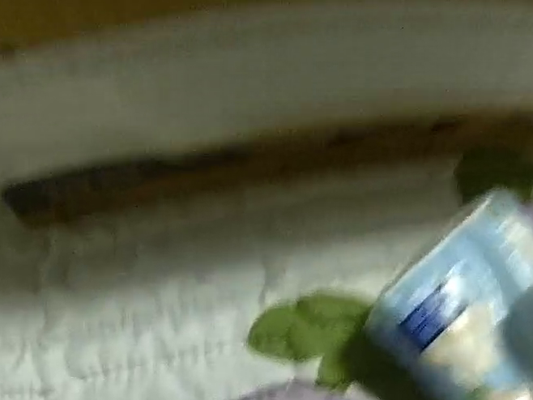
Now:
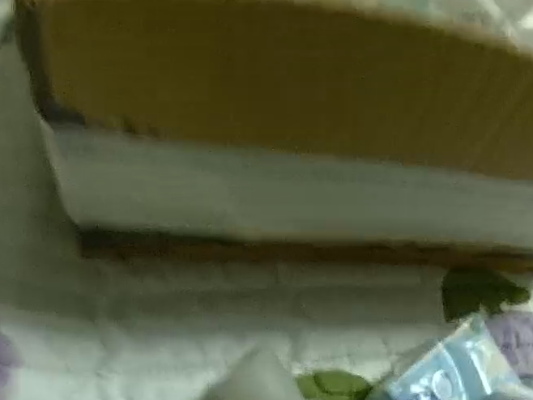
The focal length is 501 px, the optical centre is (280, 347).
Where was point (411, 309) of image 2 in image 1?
[418, 209]
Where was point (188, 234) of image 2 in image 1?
[110, 165]
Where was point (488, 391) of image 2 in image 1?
[528, 283]
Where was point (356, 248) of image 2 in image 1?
[324, 143]
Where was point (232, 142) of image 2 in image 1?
[94, 28]
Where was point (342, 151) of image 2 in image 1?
[231, 2]
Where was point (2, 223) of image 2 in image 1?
out of view
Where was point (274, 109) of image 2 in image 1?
out of view
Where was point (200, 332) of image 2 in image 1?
[149, 277]
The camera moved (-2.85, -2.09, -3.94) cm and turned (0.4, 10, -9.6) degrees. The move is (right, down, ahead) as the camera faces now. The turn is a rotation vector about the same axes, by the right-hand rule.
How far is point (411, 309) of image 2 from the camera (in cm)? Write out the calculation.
Same point in image 1: (418, 209)
Lens distortion: too large to triangulate
Depth ≈ 19.1 cm
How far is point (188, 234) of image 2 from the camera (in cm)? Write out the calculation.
Same point in image 1: (110, 165)
Lens distortion: too large to triangulate
Depth ≈ 15.3 cm
